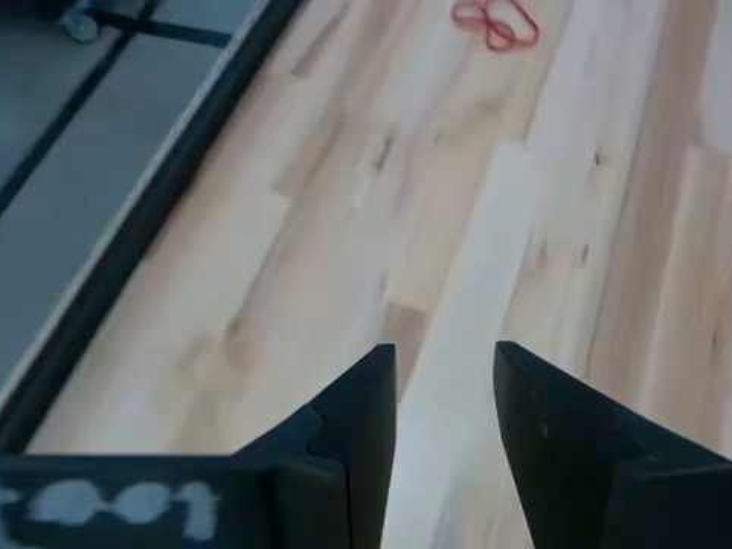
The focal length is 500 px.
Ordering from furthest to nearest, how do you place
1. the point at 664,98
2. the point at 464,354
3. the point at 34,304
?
the point at 34,304 > the point at 664,98 > the point at 464,354

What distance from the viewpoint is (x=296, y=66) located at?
0.448 meters

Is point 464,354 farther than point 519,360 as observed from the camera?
Yes

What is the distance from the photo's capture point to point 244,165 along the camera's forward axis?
16.18 inches

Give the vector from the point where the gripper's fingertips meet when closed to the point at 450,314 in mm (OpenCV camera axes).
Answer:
(37, 6, 212)

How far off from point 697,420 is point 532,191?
0.177 m

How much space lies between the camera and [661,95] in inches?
14.03

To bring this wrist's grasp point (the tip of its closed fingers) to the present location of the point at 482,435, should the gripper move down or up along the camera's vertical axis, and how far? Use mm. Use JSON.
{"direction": "down", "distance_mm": 74}

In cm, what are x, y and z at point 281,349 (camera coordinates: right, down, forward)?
(-5.6, 5.1, 33.5)

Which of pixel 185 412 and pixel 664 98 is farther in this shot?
pixel 664 98

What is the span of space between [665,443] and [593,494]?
0.011 meters

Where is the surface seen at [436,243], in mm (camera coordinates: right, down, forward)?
(50, -22, 344)

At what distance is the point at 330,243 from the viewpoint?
362 mm

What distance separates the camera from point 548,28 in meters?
0.408

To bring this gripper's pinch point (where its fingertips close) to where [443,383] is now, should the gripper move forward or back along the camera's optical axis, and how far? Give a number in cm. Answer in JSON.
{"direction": "forward", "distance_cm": 19.4}

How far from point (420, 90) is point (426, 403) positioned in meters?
0.254

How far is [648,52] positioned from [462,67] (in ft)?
0.484

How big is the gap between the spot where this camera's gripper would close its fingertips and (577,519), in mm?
46

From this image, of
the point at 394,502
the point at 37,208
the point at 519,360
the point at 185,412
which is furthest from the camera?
the point at 37,208

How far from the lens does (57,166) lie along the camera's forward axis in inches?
67.91

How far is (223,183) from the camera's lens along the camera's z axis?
40.7 centimetres

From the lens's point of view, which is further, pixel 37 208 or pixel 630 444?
pixel 37 208

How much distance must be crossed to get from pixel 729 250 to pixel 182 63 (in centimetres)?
191.4

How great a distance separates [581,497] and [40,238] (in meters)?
1.858

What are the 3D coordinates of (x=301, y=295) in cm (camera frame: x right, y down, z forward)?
(-4.5, 1.4, 35.0)

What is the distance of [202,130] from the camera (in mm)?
415

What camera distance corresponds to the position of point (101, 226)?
5.145 ft
